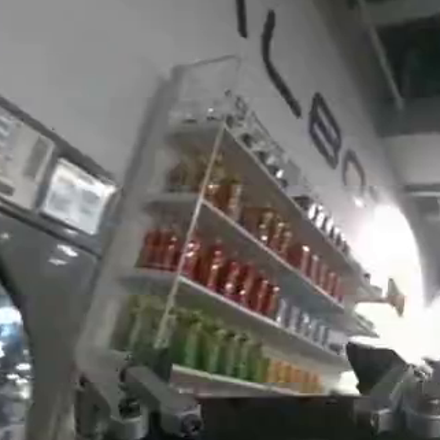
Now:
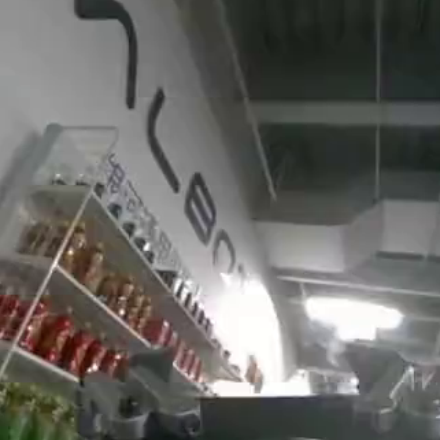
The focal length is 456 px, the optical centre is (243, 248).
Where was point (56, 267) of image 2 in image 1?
[203, 202]
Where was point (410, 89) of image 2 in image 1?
out of view
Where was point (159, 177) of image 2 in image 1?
[280, 103]
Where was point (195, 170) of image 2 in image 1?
[315, 90]
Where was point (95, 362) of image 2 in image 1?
[245, 288]
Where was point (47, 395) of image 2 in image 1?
[209, 318]
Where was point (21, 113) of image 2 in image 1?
[148, 59]
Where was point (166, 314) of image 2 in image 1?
[305, 239]
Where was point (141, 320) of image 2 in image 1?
[283, 245]
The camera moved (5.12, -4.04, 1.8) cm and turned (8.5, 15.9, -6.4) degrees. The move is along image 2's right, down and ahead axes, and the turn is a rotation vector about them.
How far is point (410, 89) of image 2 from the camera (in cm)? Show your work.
In image 1: out of view, so can't triangulate
Estimated depth: about 398.7 cm
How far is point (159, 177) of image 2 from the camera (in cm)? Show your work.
In image 1: (280, 103)
Lens distortion: small
Without the rotation = (280, 103) rotated by (-8.5, -15.9, 6.4) degrees = (165, 171)
Shift in x = 165 - 159 = 6 px, too small to triangulate
Estimated depth: about 311.9 cm
